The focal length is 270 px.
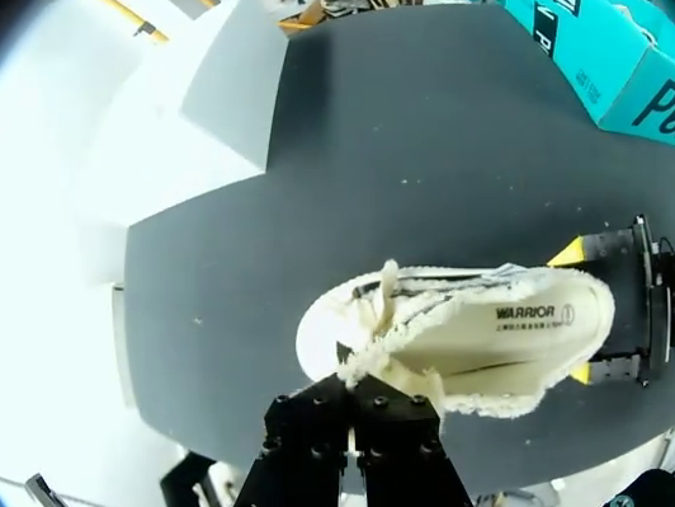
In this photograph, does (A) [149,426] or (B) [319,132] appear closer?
(B) [319,132]

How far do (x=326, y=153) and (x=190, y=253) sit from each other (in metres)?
0.222

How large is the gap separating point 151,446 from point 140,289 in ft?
4.210

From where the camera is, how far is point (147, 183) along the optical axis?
0.278 m

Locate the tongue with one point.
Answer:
(374, 361)

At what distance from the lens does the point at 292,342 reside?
0.255 metres

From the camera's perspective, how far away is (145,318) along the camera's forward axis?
35.9cm

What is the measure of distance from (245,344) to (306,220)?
0.152 meters

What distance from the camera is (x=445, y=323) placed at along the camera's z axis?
0.187 metres

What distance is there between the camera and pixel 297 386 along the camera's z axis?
0.245 metres

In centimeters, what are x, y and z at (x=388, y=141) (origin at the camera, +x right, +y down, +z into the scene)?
(5.1, -11.6, 25.7)

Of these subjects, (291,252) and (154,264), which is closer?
(291,252)

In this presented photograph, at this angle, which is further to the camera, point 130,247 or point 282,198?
point 130,247

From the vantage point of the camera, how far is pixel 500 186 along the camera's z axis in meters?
0.212

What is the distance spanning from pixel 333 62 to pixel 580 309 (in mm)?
403

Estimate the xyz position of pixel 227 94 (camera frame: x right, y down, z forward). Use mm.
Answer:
(-117, -170, 231)

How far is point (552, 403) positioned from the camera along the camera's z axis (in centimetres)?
15.6

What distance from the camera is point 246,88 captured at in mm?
261
